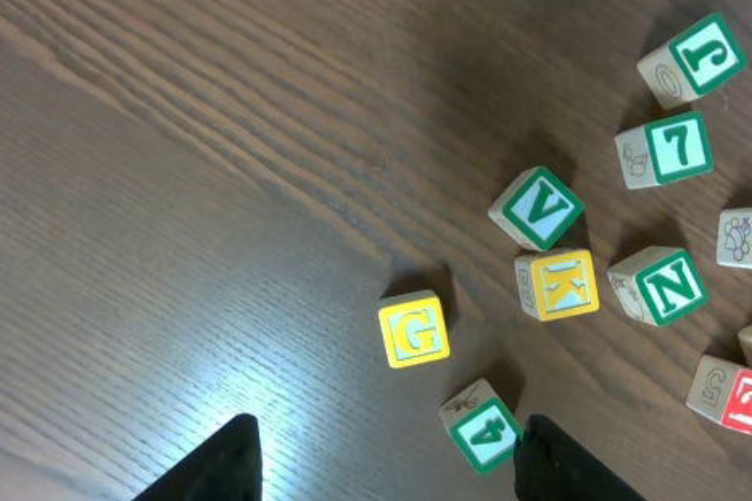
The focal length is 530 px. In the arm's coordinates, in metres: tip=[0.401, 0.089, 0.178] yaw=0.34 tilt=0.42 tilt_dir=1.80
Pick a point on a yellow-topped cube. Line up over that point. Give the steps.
Yellow-topped cube: at (411, 321)
Spot straight below the gripper: (365, 311)
Offset right in the image ~ 0.022 m
Offset up in the image ~ 0.000 m
Image right, in the arm's axes = (cos(yaw), sin(yaw)) = (cos(0.34), sin(0.34)) = (0.943, 0.333)
Image up, in the arm's axes = (-sin(yaw), cos(yaw)) = (-0.333, 0.943)
Move = offset right * image right + offset up * image up = 0.022 * (0.943, 0.333) + 0.000 * (-0.333, 0.943) = (0.021, 0.007) m
Target = tip + move = (0.401, 0.089) + (0.021, 0.007) = (0.422, 0.096) m
Length of the move = sqrt(0.021**2 + 0.007**2) = 0.022 m
Lined up to begin with (within 0.02 m)? 0.022 >= 0.02, so no
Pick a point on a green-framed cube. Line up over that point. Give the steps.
Green-framed cube: at (537, 208)
Spot straight below the gripper: (365, 311)
Offset right in the image ~ 0.081 m
Offset up in the image ~ 0.054 m
Image right, in the arm's axes = (cos(yaw), sin(yaw)) = (cos(0.34), sin(0.34)) = (0.943, 0.333)
Image up, in the arm's axes = (-sin(yaw), cos(yaw)) = (-0.333, 0.943)
Move = offset right * image right + offset up * image up = 0.081 * (0.943, 0.333) + 0.054 * (-0.333, 0.943) = (0.058, 0.078) m
Target = tip + move = (0.401, 0.089) + (0.058, 0.078) = (0.459, 0.167) m
Length of the move = sqrt(0.058**2 + 0.078**2) = 0.097 m
Lined up to begin with (within 0.02 m)? 0.097 >= 0.02, so no
